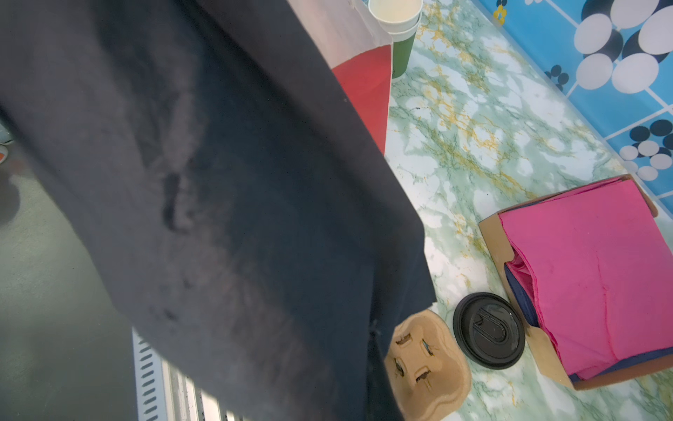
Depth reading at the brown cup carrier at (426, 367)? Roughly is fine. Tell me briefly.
Approximately 0.30 m.
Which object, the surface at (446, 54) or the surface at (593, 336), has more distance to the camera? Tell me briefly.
The surface at (446, 54) is further away.
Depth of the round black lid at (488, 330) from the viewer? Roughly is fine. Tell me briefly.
0.32 m.
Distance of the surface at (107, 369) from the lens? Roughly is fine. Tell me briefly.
Close to 0.34 m.
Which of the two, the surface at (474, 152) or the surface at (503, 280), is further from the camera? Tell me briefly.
That's the surface at (474, 152).
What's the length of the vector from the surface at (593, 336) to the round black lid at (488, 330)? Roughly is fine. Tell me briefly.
That's roughly 0.12 m.
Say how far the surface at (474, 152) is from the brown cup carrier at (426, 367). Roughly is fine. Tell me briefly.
It's about 0.34 m.
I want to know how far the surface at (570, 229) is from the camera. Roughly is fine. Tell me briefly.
The depth is 0.32 m.
